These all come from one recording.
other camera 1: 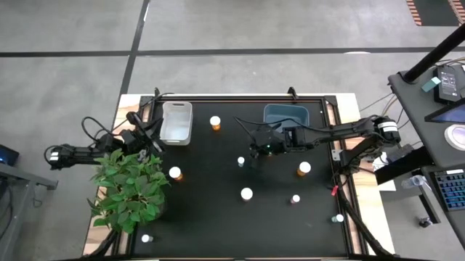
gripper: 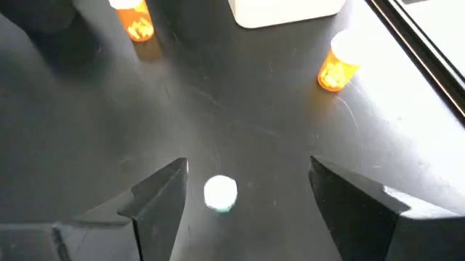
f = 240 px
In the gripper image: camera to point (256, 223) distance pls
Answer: Approximately 0.247 m.
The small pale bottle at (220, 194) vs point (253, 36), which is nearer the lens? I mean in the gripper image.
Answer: The closer one is the small pale bottle at (220, 194).
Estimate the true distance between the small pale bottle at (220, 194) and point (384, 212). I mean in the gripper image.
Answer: Approximately 0.148 m.
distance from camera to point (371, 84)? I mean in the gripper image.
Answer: Maybe 0.328 m.
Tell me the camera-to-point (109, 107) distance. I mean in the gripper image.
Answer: Maybe 0.306 m.
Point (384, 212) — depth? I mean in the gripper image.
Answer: Approximately 0.063 m.
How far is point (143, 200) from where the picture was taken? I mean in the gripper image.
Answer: That's 0.066 m.
